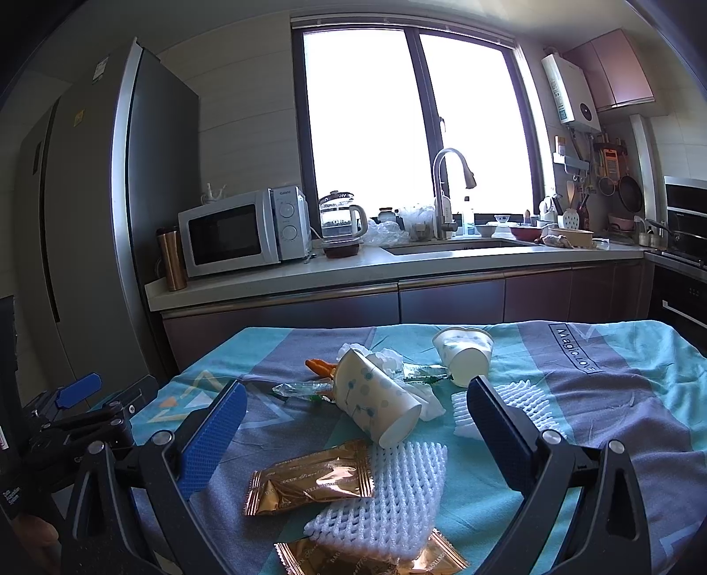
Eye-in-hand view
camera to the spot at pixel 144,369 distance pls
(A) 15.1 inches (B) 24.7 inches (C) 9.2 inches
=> B
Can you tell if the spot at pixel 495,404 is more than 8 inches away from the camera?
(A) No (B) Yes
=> A
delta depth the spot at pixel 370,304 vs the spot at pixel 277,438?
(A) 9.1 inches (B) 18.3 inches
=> B
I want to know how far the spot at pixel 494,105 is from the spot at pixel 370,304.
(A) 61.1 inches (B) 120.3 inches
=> A
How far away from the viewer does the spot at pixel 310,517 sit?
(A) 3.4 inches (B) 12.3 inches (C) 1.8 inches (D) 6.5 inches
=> D
